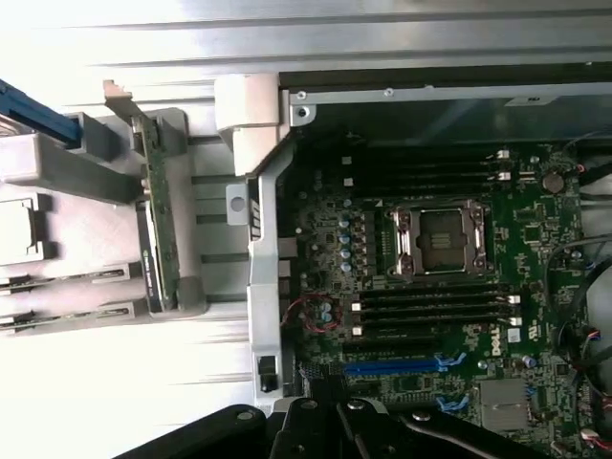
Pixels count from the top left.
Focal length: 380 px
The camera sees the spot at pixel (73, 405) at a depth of 36.7cm.
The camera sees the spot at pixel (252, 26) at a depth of 38.1cm.
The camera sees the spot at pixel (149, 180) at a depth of 29.2cm.
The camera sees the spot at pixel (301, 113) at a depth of 21.5cm.
